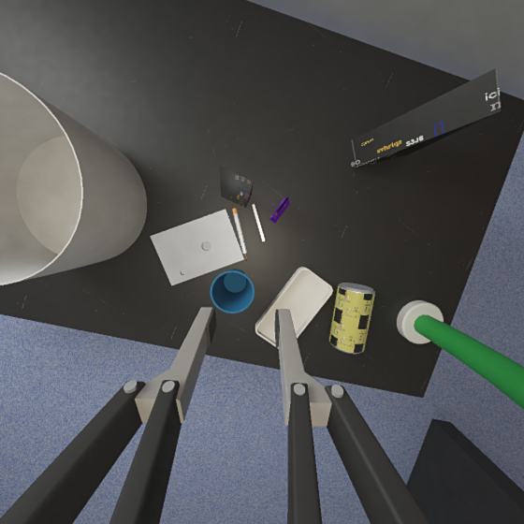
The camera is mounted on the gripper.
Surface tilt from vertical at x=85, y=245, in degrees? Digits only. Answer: 0
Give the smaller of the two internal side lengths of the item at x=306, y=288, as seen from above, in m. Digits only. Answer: 0.076
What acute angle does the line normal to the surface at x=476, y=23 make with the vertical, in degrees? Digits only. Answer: 90
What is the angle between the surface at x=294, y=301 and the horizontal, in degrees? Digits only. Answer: 0
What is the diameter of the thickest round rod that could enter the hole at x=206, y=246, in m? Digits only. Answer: 0.018
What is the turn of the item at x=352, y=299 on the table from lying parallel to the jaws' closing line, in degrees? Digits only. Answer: 84
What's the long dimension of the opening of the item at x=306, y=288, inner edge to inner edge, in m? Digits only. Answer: 0.159
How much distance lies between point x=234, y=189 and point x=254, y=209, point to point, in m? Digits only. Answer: 0.065
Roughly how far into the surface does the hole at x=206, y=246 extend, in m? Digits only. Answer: 0.009
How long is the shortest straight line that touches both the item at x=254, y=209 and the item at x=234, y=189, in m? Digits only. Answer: 0.007
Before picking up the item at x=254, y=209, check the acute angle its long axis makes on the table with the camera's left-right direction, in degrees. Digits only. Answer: 74
